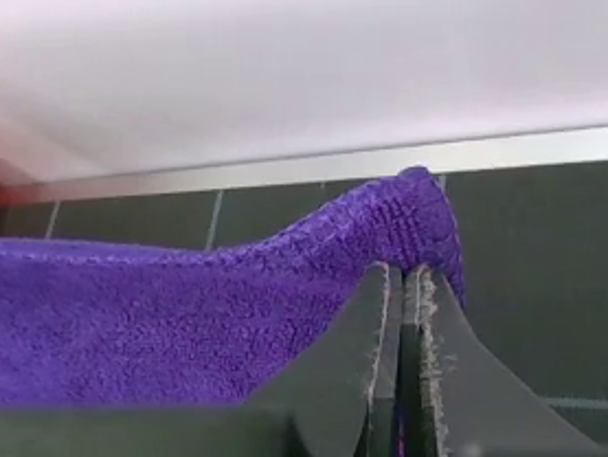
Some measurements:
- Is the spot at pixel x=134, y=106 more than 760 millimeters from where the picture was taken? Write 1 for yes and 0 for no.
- 0
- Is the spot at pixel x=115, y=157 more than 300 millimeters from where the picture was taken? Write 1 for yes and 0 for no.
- 1
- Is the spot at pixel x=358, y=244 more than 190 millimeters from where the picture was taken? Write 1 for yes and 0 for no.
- 0
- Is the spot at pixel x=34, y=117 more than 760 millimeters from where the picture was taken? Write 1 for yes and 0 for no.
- 0
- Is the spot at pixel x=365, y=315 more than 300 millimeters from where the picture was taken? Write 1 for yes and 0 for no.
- 0
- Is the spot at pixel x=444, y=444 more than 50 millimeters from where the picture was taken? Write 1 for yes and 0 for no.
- 1
